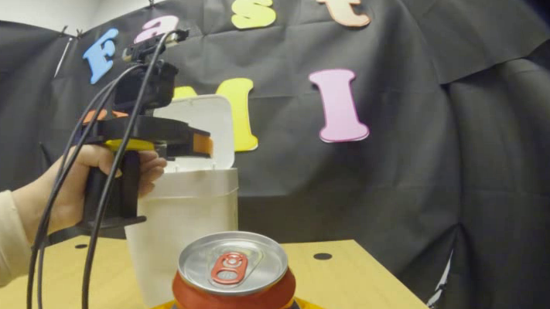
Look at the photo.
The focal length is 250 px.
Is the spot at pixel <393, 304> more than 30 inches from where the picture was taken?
No.
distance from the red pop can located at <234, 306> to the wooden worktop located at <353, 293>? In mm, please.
Somewhere around 452 millimetres.
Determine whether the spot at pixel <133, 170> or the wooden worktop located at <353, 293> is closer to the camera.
The closer one is the spot at pixel <133, 170>.
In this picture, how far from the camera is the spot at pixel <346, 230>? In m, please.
I'd say 0.791 metres.
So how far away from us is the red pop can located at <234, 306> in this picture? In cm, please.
Close to 8.7 centimetres.
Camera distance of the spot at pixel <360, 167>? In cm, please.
That's 79.2 centimetres.
